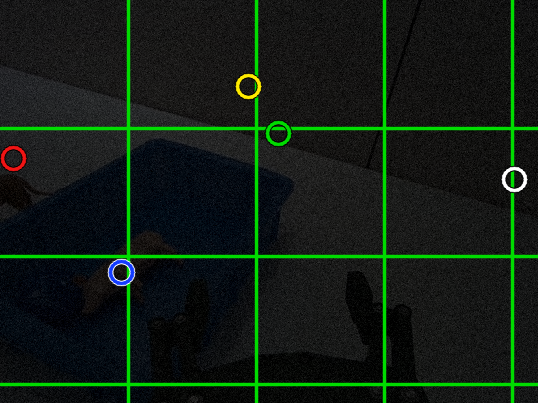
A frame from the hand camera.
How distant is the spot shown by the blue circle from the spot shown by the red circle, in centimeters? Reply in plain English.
About 30.6 centimetres, straight-line.
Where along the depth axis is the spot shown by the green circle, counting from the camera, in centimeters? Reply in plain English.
It's 57.0 centimetres away.
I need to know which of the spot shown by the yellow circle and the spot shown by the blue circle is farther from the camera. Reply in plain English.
Looks like the spot shown by the yellow circle.
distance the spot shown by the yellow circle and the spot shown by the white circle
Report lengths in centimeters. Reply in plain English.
The distance is about 42.0 centimetres.
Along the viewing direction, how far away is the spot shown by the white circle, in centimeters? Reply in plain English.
Approximately 46.5 centimetres.
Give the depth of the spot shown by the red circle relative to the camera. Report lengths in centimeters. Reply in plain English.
45.0 centimetres or so.
